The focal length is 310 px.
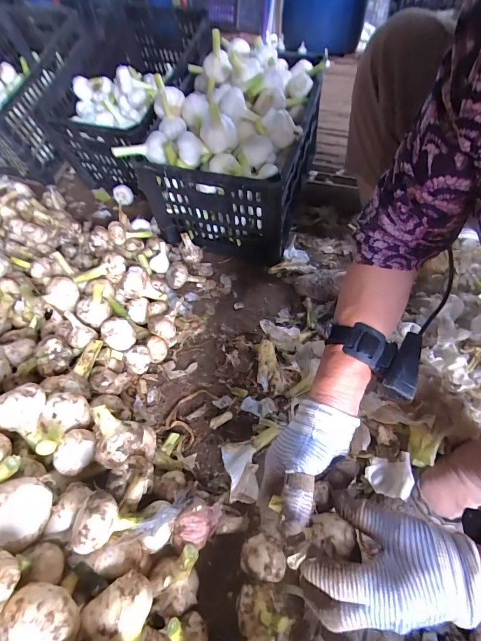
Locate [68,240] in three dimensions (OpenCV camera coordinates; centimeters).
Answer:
(-38.5, -17.9, 70.1)

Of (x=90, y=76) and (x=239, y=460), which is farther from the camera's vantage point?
(x=90, y=76)

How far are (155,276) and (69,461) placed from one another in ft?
1.299

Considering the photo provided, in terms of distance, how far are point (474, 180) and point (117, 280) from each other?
0.538 m

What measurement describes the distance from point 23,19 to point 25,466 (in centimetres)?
128.9

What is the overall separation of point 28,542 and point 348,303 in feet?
1.286

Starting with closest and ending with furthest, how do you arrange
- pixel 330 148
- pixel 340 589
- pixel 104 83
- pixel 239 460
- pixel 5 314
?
pixel 340 589 < pixel 239 460 < pixel 5 314 < pixel 104 83 < pixel 330 148

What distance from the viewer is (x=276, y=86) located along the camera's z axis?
25.47 inches

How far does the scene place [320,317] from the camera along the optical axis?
63.9 centimetres

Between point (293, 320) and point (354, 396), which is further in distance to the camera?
point (293, 320)

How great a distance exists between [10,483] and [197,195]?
0.542m

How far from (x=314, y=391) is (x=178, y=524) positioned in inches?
8.60

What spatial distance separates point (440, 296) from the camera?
1.838ft

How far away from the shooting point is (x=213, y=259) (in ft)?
2.452

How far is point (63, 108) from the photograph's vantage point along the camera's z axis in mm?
819

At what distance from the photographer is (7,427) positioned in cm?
35.0

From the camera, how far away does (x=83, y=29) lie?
0.856m

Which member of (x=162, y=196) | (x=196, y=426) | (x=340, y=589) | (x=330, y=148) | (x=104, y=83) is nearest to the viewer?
(x=340, y=589)

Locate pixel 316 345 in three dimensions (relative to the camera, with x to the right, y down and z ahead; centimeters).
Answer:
(13.6, 4.5, 56.0)

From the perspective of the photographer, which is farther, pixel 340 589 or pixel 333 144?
pixel 333 144

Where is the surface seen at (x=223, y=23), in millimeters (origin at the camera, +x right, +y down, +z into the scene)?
(-110, -1875, 1983)

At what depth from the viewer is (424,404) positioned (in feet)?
1.327

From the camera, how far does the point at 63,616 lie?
0.816 feet
